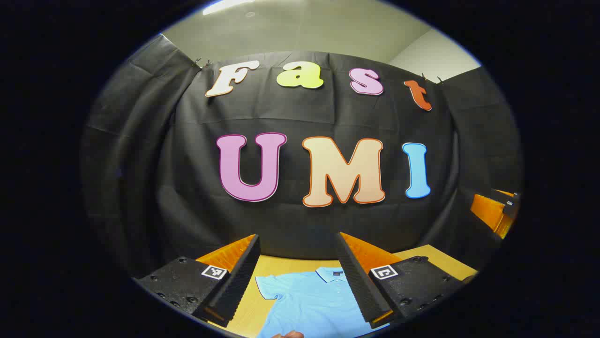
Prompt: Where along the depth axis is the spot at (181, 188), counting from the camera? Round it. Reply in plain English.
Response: 0.57 m or so.

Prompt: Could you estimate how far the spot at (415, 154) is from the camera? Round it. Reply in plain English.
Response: I'd say 0.52 m.

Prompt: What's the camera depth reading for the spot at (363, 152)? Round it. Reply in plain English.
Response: The depth is 0.55 m.

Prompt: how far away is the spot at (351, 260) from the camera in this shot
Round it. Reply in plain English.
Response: The spot at (351, 260) sits about 0.09 m away.

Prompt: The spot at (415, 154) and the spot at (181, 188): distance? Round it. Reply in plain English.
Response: Around 1.12 m.

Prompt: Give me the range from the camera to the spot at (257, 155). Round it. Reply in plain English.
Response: Around 0.57 m.

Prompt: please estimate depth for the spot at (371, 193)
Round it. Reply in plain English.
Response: Looks like 0.54 m.

